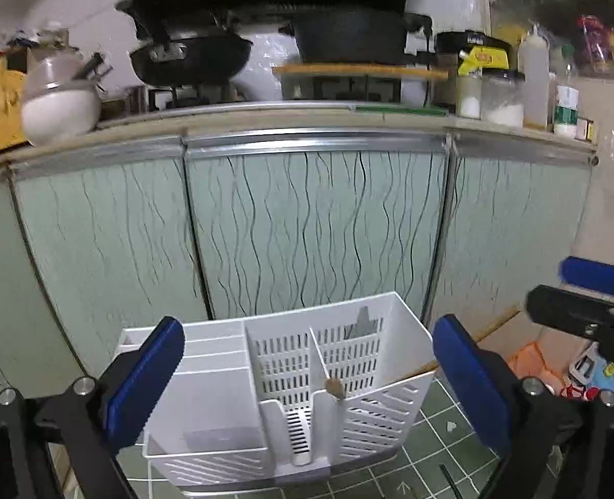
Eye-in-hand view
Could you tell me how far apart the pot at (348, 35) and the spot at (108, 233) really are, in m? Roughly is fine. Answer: About 0.66 metres.
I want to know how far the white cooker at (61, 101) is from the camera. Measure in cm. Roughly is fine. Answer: About 41 centimetres.
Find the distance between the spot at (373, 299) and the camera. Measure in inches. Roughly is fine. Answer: About 11 inches.
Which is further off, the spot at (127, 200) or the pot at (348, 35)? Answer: The pot at (348, 35).
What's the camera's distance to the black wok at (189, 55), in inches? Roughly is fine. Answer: About 22 inches.
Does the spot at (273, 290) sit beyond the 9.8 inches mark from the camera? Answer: Yes.
